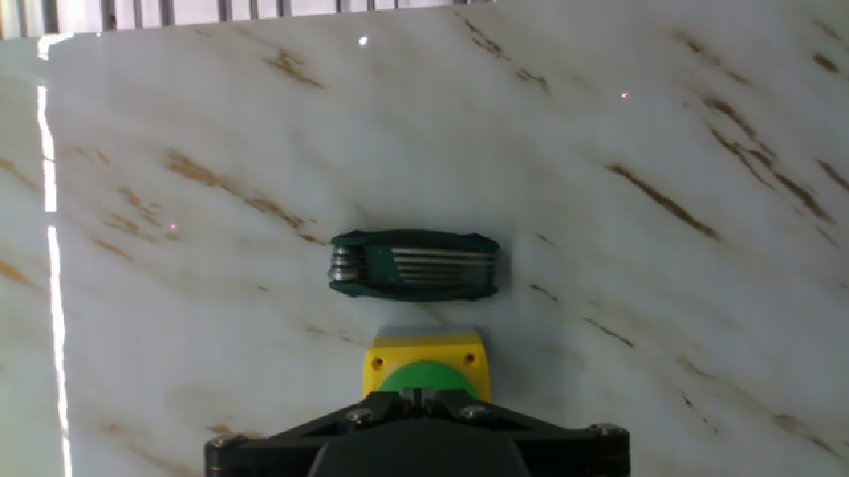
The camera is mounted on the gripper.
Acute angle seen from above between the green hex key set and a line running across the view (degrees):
0
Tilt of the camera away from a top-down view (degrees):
3
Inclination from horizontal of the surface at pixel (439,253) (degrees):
1
